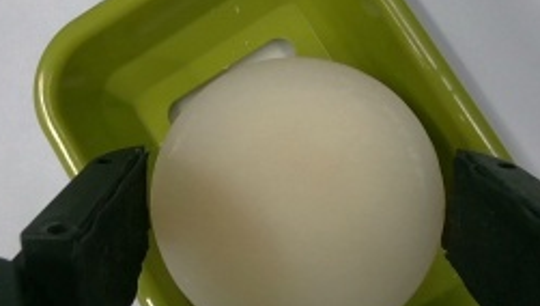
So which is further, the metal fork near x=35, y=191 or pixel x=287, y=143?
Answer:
I can't answer that: there isn't a metal fork in the photo.
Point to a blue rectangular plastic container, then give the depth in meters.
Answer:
There isn't a blue rectangular plastic container in this view.
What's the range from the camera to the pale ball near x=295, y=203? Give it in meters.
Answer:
around 0.078 m
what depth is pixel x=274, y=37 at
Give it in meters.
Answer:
around 0.137 m
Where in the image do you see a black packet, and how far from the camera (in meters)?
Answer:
I'd need a view that shows the black packet, and this one doesn't.
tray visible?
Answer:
yes
